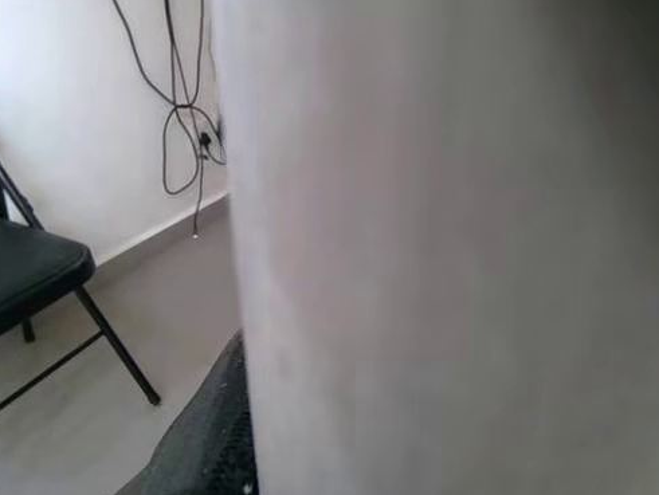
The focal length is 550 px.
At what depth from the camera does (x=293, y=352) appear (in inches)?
2.53

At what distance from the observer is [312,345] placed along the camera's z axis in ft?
0.207

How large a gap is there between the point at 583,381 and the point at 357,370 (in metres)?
0.024

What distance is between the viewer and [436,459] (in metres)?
0.063

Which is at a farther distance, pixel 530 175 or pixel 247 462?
pixel 247 462

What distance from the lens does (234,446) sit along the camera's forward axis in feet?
0.244

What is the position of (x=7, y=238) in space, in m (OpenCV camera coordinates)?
(-0.503, -0.015, 0.875)

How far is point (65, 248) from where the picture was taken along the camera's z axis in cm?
85.7

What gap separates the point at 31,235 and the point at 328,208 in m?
0.946

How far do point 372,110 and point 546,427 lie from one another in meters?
0.040

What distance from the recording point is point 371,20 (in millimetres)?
60

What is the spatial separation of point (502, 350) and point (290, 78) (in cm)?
3.8

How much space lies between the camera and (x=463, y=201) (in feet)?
0.175

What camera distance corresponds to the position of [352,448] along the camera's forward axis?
6.6 cm

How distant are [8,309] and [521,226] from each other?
34.16 inches

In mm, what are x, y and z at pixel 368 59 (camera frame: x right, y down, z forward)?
(4, -21, 61)

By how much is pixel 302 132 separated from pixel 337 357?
26 mm

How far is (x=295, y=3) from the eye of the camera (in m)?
0.064

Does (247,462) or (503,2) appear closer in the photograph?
(503,2)

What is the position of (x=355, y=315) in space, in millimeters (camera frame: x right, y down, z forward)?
(3, 8, 60)
